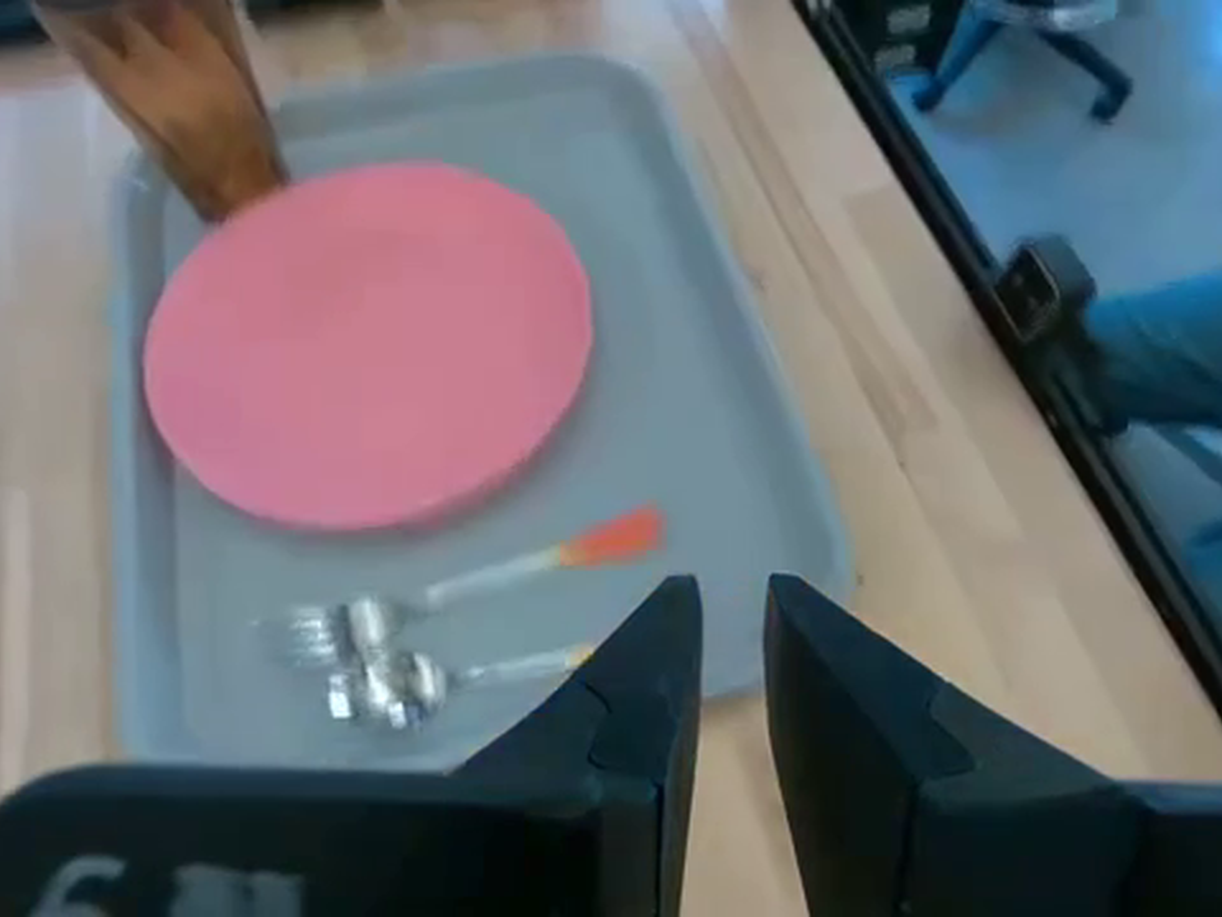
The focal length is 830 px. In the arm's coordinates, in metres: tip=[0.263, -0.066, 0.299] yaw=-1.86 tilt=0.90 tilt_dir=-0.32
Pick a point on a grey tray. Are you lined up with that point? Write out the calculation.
Grey tray: at (683, 434)
Where the gripper would land if lowered straight down: (653, 865)
Gap right in the image ≈ 0.016 m
Gap up in the image ≈ 0.221 m
Image right, in the arm's axes = (cos(yaw), sin(yaw)) = (cos(-1.86), sin(-1.86)) = (-0.285, -0.958)
Image up, in the arm's axes = (-sin(yaw), cos(yaw)) = (0.958, -0.285)
Move = gap right · image right + gap up · image up = 0.016 · (-0.285, -0.958) + 0.221 · (0.958, -0.285) = (0.207, -0.078) m
New position = tip + move = (0.263, -0.066) + (0.207, -0.078) = (0.470, -0.144) m
Distance to move = √(0.207² + (-0.078)²) = 0.221 m
Lined up (within 0.02 m)? 0.221 ≥ 0.02, so no
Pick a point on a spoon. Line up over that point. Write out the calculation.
Spoon: at (395, 691)
Where the gripper would land if lowered straight down: (653, 865)
Gap right in the image ≈ -0.124 m
Gap up in the image ≈ 0.074 m
Image right, in the arm's axes = (cos(yaw), sin(yaw)) = (cos(-1.86), sin(-1.86)) = (-0.285, -0.958)
Image up, in the arm's axes = (-sin(yaw), cos(yaw)) = (0.958, -0.285)
Move = gap right · image right + gap up · image up = -0.124 · (-0.285, -0.958) + 0.074 · (0.958, -0.285) = (0.106, 0.098) m
New position = tip + move = (0.263, -0.066) + (0.106, 0.098) = (0.369, 0.032) m
Distance to move = √(0.106² + 0.098²) = 0.144 m
Lined up already (within 0.02 m)? 0.144 ≥ 0.02, so no
